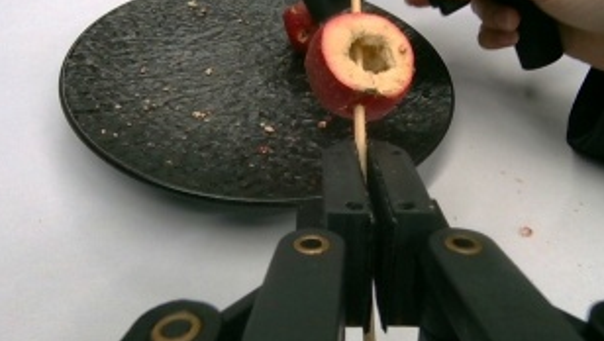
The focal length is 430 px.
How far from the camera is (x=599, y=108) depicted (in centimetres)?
24.2

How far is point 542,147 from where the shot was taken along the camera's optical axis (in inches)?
9.34

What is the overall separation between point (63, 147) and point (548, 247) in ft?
0.762

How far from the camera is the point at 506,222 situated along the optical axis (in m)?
0.198

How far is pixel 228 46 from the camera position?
26.3 cm

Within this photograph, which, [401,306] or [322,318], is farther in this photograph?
[401,306]

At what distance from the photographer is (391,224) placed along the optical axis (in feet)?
0.251

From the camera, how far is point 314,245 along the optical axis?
0.074m

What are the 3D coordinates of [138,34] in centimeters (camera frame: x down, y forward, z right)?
(-8.1, 25.1, -9.6)

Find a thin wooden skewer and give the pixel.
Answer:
(359,126)

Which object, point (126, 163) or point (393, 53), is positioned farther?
point (126, 163)

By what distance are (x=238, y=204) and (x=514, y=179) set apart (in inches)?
5.74

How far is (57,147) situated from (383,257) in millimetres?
186

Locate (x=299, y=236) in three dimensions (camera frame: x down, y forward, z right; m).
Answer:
(0.011, 0.075, 0.000)

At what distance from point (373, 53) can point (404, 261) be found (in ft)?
0.157

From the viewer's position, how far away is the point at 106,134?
0.610ft

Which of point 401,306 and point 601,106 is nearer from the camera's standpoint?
point 401,306

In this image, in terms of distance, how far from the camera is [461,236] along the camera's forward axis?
0.234ft
